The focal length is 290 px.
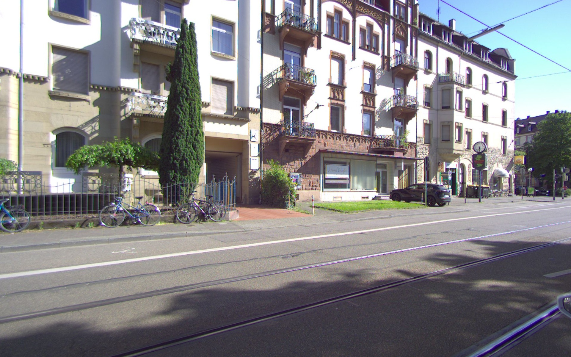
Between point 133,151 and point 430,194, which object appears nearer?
point 133,151

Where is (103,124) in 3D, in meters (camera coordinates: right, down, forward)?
(-9.04, -2.64, 14.37)

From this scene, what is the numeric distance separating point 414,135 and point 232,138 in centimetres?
1803

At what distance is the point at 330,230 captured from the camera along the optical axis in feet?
30.3

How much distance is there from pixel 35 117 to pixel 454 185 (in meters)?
34.5

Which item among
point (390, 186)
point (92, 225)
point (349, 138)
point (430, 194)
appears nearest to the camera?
point (92, 225)

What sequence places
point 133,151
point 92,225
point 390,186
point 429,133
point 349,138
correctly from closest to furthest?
1. point 92,225
2. point 133,151
3. point 349,138
4. point 390,186
5. point 429,133

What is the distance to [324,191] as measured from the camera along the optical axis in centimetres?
2176

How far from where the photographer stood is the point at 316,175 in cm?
2139

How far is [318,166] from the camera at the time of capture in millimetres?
21451

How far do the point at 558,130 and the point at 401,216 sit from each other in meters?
52.0

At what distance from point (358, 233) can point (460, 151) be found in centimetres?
2654

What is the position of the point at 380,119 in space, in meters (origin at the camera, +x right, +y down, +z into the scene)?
(7.97, -5.07, 25.17)

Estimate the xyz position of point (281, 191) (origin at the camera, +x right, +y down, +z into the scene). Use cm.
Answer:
(-37, 61, 1670)

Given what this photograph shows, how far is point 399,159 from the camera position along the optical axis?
83.8 feet

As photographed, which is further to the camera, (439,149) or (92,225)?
(439,149)

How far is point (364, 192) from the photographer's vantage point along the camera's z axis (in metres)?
24.1

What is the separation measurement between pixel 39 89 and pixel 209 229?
10.9 meters

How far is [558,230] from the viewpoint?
946 centimetres

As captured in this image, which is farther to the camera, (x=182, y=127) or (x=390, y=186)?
(x=390, y=186)

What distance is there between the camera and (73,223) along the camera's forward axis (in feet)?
28.8

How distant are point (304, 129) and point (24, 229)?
16.0 m

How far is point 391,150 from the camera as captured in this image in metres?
24.8
